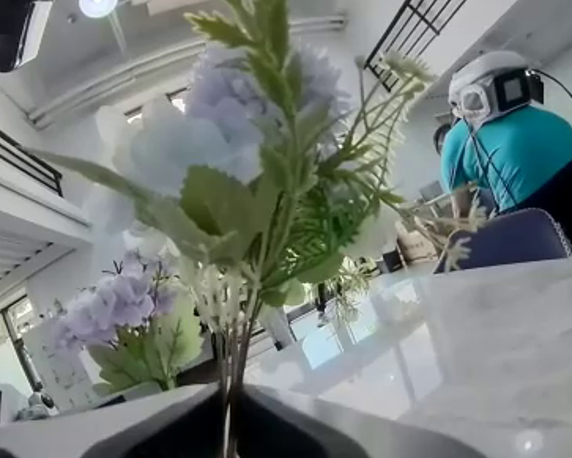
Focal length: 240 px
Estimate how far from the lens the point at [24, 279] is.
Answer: about 2.14 meters
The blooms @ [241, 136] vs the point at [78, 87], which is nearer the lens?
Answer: the blooms @ [241, 136]
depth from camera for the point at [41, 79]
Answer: about 2.58 meters
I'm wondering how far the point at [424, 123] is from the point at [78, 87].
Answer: about 6.26 meters
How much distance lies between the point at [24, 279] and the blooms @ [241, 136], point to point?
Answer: about 4.34 meters
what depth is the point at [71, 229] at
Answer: about 2.21 meters
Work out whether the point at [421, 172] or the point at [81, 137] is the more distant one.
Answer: the point at [421, 172]
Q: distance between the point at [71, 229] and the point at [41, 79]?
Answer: about 3.21 meters
